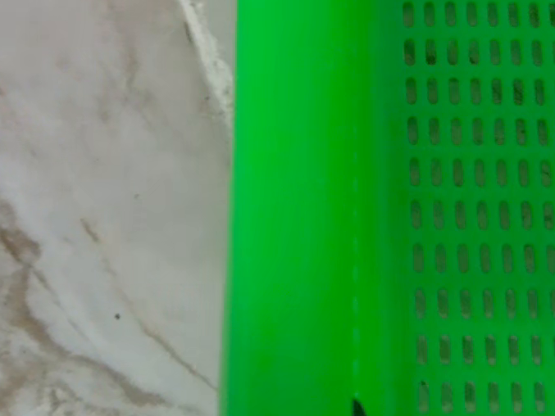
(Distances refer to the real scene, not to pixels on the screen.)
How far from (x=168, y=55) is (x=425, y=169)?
3.31 inches

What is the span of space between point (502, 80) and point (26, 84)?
0.470ft

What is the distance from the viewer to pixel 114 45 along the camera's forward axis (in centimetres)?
16.7

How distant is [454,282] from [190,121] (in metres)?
0.088

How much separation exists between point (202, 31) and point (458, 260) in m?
0.100

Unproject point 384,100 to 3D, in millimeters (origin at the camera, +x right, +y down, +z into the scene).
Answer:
(31, -30, 157)

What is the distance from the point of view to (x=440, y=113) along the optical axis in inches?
6.21

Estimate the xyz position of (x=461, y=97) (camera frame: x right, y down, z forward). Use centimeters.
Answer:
(5.4, -3.1, 15.8)

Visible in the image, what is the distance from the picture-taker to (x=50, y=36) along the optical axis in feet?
0.545

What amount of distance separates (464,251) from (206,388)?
0.081 m

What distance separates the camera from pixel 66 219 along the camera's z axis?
0.165 m

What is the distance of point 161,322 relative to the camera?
0.165 metres

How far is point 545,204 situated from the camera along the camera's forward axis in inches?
6.22

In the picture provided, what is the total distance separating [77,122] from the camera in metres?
0.166

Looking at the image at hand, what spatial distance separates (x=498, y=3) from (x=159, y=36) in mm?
105

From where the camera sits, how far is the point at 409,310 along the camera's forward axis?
155mm

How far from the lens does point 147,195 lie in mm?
166

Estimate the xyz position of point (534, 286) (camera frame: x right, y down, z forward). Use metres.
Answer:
(0.071, 0.019, 0.157)
